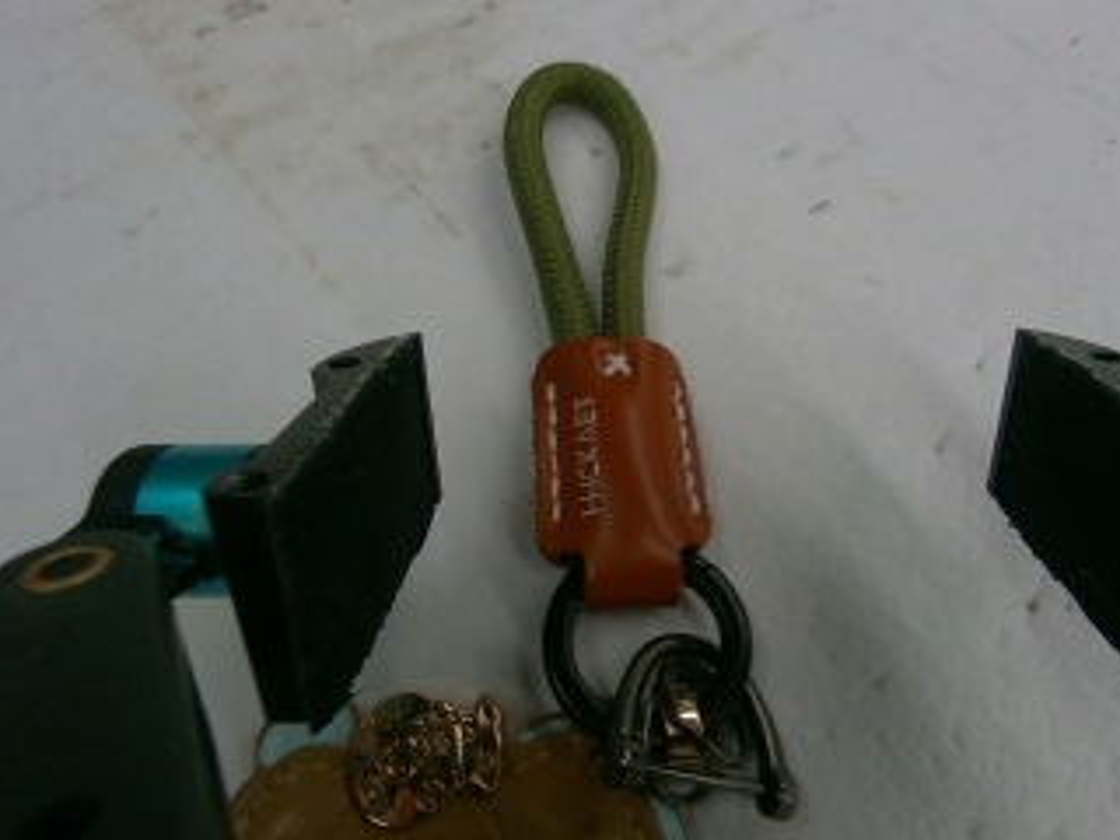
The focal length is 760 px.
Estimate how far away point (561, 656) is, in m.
0.099
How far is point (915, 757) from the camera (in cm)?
10.2
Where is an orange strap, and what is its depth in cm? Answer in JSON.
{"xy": [621, 488], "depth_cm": 10.2}
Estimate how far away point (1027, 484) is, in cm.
9.6
